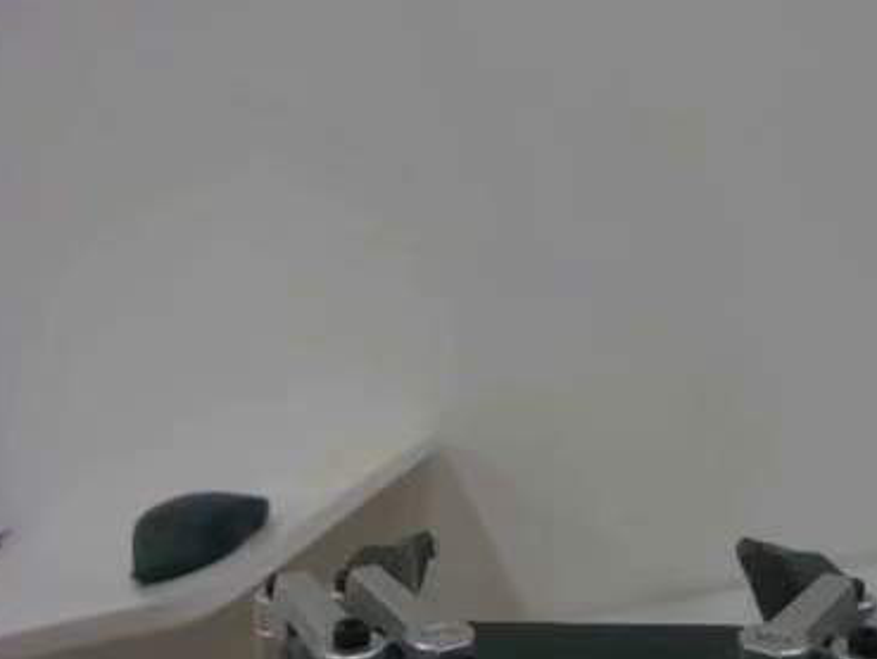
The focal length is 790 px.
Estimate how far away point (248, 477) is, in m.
0.739
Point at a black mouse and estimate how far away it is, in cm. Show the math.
Location: (191, 529)
Opposite edges: (134, 551), (267, 506)
Size in the image = √((267 − 134)² + (551 − 506)²) = 140 px
True size ≈ 8.5 cm
Depth = focal length × true size ÷ size in the image = 790 × 8.5 ÷ 140 = 48.0 cm
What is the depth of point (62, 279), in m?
0.777
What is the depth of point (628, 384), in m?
0.690
